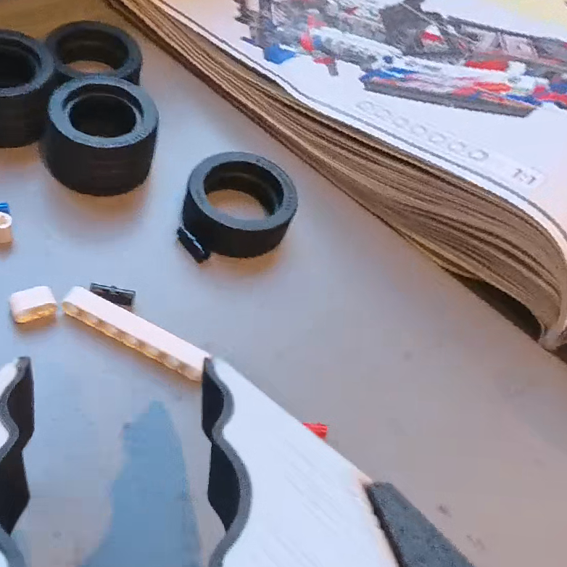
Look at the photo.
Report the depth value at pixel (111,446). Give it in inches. Depth: 6.7 inches.
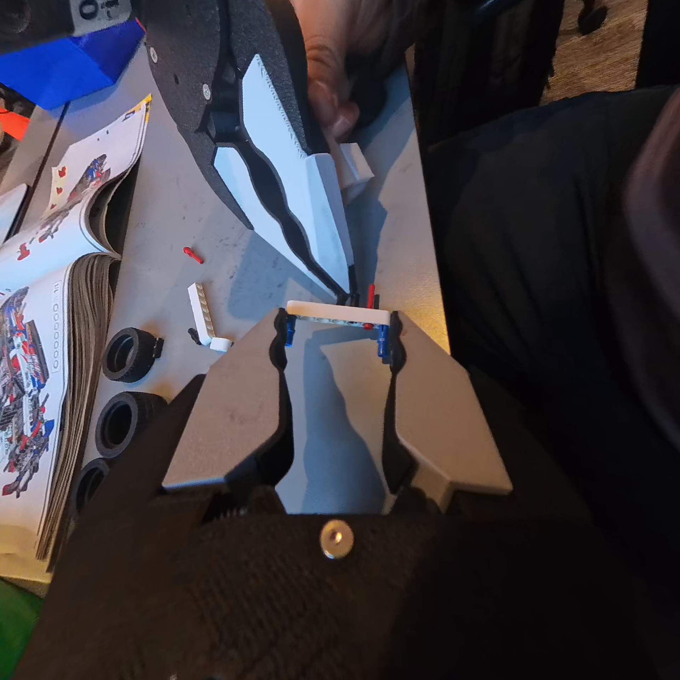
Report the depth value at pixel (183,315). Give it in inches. Depth: 8.9 inches.
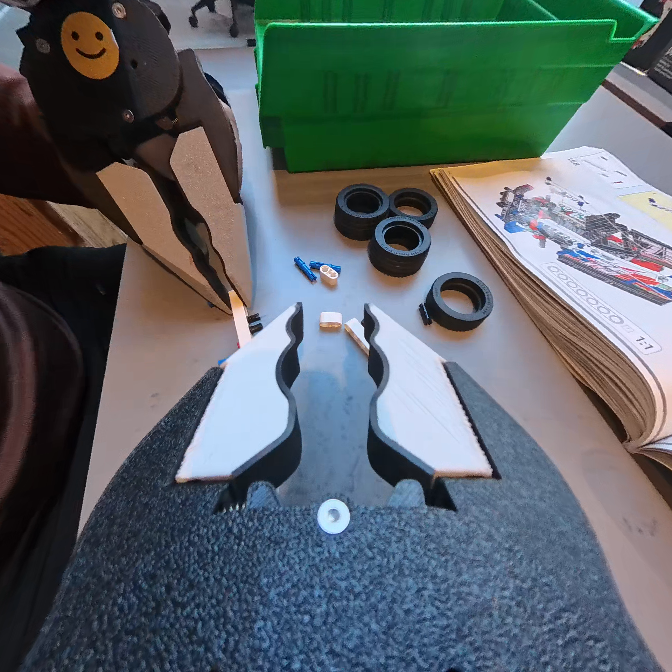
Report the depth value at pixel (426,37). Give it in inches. Depth: 7.5 inches.
